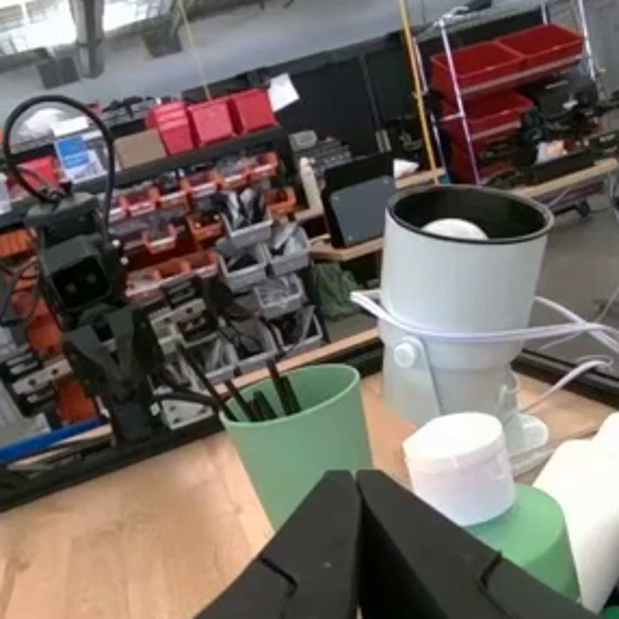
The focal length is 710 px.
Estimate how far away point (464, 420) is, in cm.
19.3
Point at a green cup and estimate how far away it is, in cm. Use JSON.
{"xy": [310, 442], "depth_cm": 38.9}
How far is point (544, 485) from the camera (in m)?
0.311
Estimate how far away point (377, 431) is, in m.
0.641
